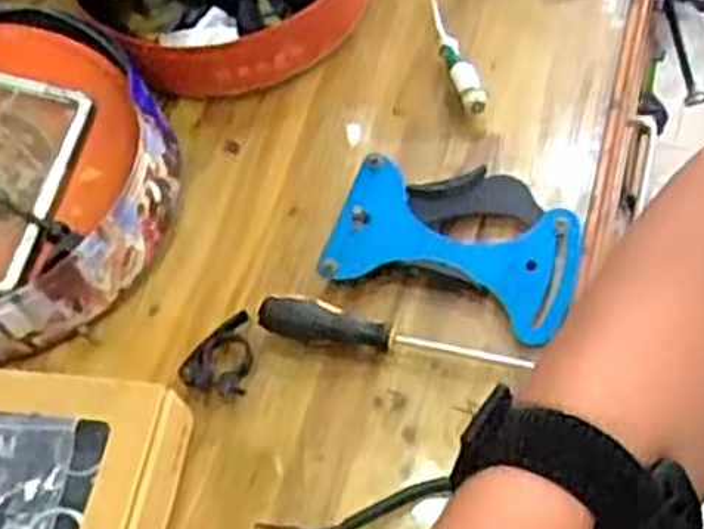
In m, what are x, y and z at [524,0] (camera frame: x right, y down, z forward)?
(0.167, -0.255, 0.965)

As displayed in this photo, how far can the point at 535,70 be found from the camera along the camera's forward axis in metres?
0.930

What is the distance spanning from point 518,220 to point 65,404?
368 mm

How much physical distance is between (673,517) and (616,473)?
25 millimetres

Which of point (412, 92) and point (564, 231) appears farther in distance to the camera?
point (412, 92)

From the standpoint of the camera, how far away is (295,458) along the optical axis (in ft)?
2.529

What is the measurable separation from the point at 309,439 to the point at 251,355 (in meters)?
0.078

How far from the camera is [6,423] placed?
0.729 m

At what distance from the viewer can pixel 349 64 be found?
925 mm

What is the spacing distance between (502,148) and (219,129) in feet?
0.840

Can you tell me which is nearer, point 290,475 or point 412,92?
point 290,475

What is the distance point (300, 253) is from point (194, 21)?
10.72 inches

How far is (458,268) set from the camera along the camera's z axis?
0.804 metres

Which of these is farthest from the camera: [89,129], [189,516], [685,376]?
[89,129]

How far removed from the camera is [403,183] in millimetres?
841

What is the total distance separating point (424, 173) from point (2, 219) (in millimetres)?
339

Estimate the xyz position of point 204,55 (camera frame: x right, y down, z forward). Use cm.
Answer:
(-12.6, -18.1, 89.2)

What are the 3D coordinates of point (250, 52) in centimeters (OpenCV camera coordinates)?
(-8.7, -18.4, 89.3)

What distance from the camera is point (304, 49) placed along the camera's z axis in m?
0.910

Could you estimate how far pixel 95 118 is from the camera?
859mm

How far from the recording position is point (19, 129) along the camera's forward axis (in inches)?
33.88

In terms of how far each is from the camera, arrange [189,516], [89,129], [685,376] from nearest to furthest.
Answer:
[685,376]
[189,516]
[89,129]

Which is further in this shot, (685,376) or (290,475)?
(290,475)
